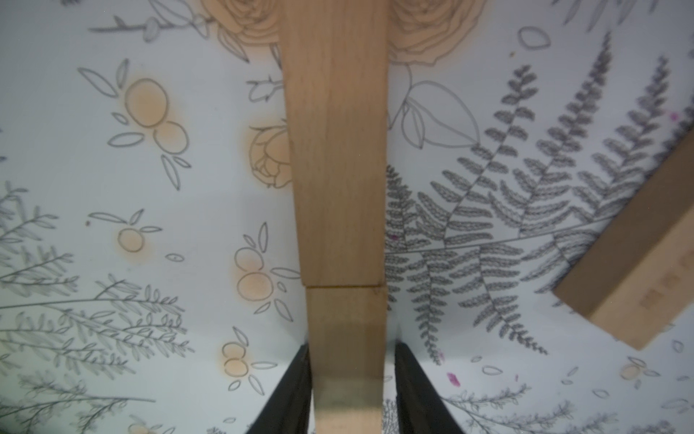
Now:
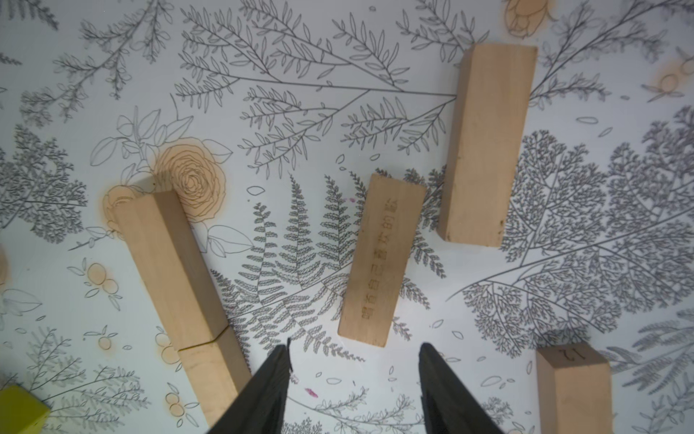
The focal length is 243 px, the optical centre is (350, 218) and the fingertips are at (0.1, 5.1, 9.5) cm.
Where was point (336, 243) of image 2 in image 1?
[608, 180]
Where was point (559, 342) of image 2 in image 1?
out of view
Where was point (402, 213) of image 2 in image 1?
out of view
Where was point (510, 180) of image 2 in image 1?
out of view
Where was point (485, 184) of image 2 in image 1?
out of view
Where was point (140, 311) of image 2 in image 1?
[222, 201]
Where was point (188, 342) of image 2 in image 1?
[332, 278]
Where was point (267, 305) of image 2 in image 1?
[452, 247]
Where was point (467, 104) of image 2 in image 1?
out of view
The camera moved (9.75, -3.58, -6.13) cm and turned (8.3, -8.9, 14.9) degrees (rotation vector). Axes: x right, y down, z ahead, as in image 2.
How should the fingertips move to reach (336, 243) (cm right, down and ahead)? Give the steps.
Match in image 1: (608, 180)
Lens distortion: small
Without the rotation = (608, 180) rotated by (-8.3, 8.9, -14.9) degrees = (674, 130)
Disparity in x = 674 − 336 = 338 px
Pixels from centre = 674 − 350 = 324 px
Depth = (focal length × move right − pixels from centre × move ahead) / disparity = (243 × 9.75 − 324 × (-6.13)) / 338 = (2369.25 − (-1986.12)) / 338 = 4355.37 / 338 = 12.9 cm
Right of the camera = (x − centre x) × depth / focal length = (336 − 350) × 12.9 / 243 = -0.7 cm
Down from the camera = (y − centre y) × depth / focal length = (243 − 218) × 12.9 / 243 = 1.3 cm
Offset = (right, down, depth) − fingertips = (-0.7, 1.3, 12.9) − (0.1, 5.1, 9.5) = (-0.8, -3.8, 3.4) cm
Would the fingertips close on that exact spot? no
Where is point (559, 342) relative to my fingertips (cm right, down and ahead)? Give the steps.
Match in image 1: out of view, so can't triangulate
Depth ≈ 12.8 cm
Right of the camera ≈ 11.1 cm
Down from the camera ≈ 6.1 cm
Offset = (right, down, depth) − fingertips = (11.1, 6.1, 12.8) − (0.1, 5.1, 9.5) = (11.0, 1.0, 3.3) cm
Would the fingertips close on that exact spot? no
